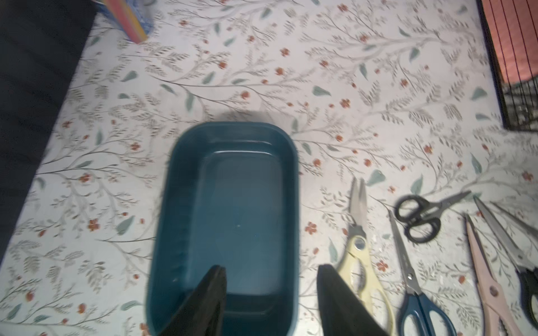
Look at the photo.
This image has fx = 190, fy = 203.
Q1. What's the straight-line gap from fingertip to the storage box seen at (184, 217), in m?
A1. about 0.203 m

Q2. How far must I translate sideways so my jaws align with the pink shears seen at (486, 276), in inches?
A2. right by 11.1 in

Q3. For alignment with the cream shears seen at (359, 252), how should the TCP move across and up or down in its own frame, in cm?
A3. right by 12.3 cm / down by 12.4 cm

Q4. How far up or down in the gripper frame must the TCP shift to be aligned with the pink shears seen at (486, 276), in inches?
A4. down by 5.5 in

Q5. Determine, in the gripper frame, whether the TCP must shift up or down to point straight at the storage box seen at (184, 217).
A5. down

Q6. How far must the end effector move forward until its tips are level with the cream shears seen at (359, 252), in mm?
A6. about 117 mm

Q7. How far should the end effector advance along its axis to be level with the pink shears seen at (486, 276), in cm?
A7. about 9.5 cm

